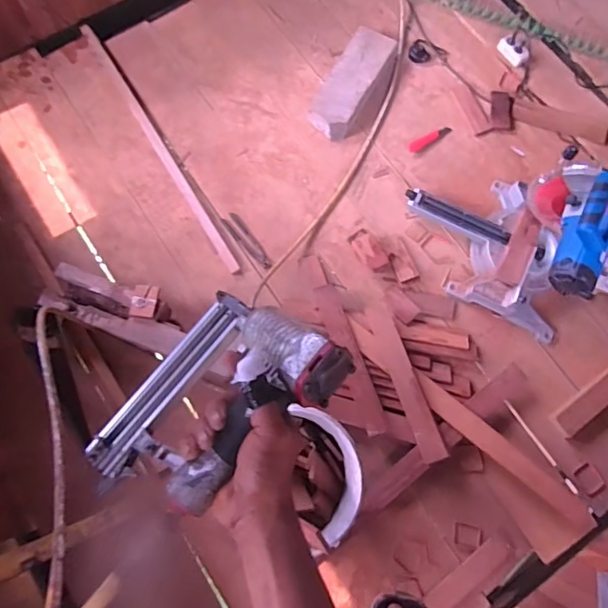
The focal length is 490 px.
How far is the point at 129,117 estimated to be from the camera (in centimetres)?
167.9

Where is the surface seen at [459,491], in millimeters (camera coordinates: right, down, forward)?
(439, 529, 1392)

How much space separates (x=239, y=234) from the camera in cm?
158.1

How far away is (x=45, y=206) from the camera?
1578 millimetres

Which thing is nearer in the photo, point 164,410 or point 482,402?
point 164,410

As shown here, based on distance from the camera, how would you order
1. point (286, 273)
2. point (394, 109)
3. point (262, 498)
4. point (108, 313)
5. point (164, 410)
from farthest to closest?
point (394, 109) > point (286, 273) > point (108, 313) > point (164, 410) > point (262, 498)

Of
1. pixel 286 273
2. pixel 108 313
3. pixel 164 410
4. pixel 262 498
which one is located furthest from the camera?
pixel 286 273

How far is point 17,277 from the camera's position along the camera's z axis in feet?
4.818

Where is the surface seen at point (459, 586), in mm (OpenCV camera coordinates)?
(419, 759, 1321)

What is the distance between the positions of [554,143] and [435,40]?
21.89 inches

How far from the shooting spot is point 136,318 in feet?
4.472

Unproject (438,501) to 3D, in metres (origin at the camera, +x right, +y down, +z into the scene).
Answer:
(0.377, 0.553, 1.379)

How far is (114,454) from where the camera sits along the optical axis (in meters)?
0.469

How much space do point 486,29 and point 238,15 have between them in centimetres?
87.8

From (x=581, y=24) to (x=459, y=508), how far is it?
1763 millimetres

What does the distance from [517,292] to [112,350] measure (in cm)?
119.4

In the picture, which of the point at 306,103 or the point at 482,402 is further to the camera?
the point at 306,103

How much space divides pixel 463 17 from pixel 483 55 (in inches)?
6.32

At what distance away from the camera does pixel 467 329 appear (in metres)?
1.521

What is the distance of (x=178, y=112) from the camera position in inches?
66.14

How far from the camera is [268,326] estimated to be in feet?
1.498

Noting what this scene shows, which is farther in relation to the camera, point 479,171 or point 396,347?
point 479,171

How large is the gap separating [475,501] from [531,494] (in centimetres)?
16.7
